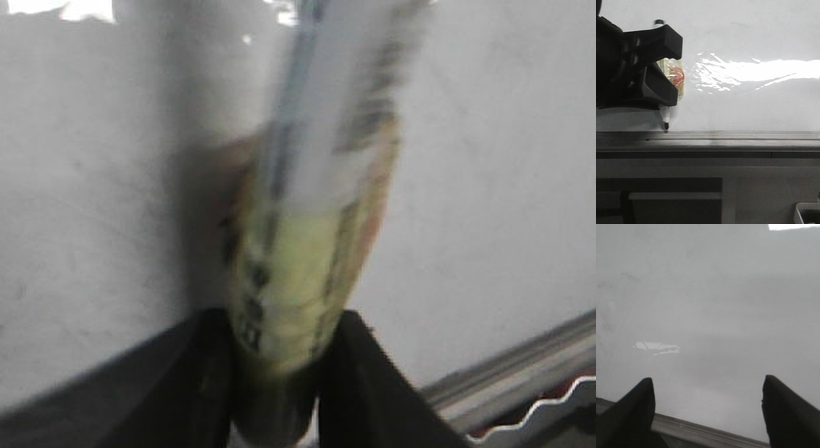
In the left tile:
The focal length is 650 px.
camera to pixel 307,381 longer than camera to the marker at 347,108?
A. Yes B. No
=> A
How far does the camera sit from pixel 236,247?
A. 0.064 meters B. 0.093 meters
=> B
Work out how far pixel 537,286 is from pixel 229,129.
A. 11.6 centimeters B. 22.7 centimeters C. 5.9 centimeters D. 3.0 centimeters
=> A
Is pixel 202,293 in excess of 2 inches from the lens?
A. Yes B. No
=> A
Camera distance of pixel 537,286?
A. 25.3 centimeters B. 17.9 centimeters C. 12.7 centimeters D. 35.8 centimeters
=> B
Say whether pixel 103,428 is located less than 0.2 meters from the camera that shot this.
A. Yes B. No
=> A
